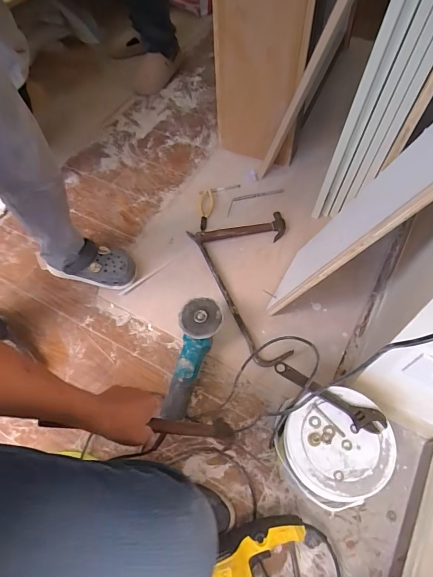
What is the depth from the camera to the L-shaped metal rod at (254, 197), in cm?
115.9
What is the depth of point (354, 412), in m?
0.632
